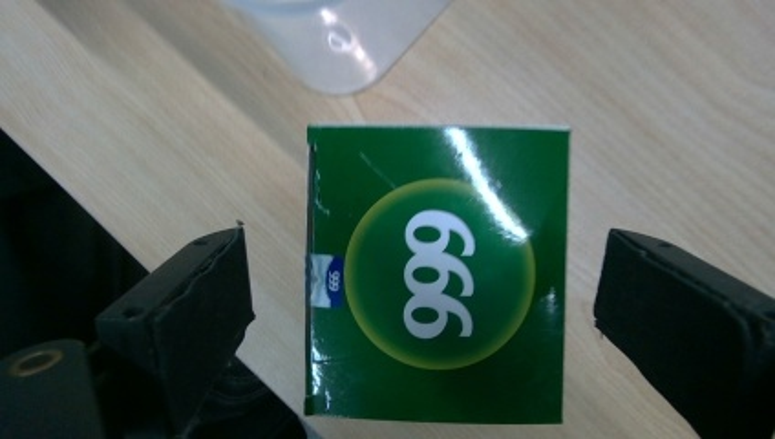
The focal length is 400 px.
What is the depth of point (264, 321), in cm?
19.0
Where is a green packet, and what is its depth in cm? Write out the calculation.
Position in the image: (437, 227)
Opposite edges: (308, 271), (564, 276)
Apparent size = sqrt((564 - 308)**2 + (276 - 271)**2) = 256 px
Real size ~ 7.1 cm
Depth = focal length * real size / apparent size = 400 * 7.1 / 256 = 11.1 cm
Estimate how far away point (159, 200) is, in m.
0.193
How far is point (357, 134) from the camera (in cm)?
11.3
